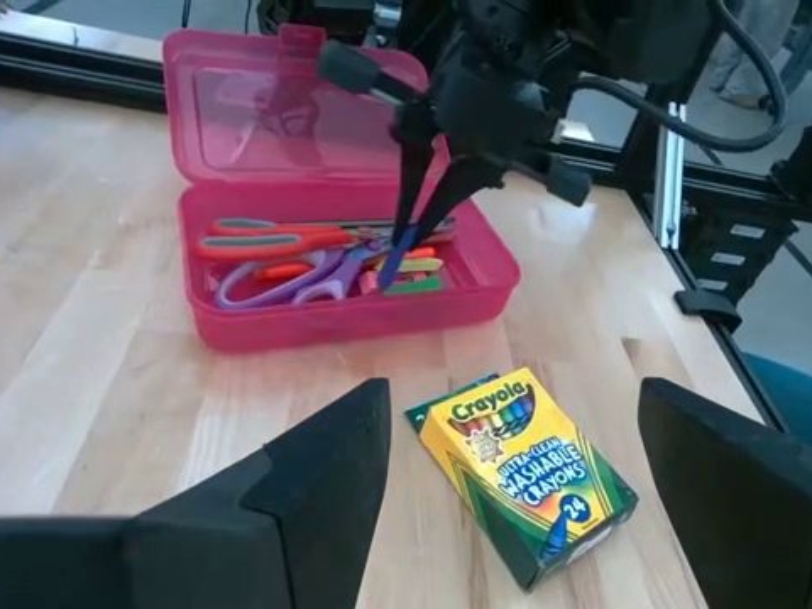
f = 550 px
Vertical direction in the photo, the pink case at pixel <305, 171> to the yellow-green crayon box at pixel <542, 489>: down.
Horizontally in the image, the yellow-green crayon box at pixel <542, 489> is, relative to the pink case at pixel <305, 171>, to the right.
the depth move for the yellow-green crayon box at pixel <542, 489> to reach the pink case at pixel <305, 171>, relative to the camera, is farther
